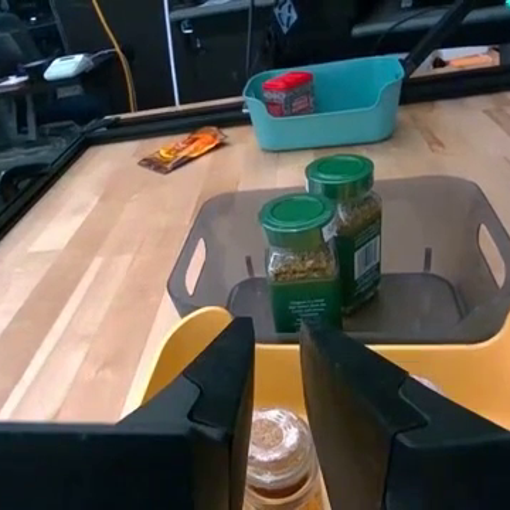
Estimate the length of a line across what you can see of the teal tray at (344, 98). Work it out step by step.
True size ≈ 19.2 cm
Opposite edges: (250, 117), (400, 95)
Size in the image = sqrt((400 - 250)^2 + (117 - 95)^2) = 152 px
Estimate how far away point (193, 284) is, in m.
0.322
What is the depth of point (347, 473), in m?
0.073
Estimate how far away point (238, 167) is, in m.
0.618
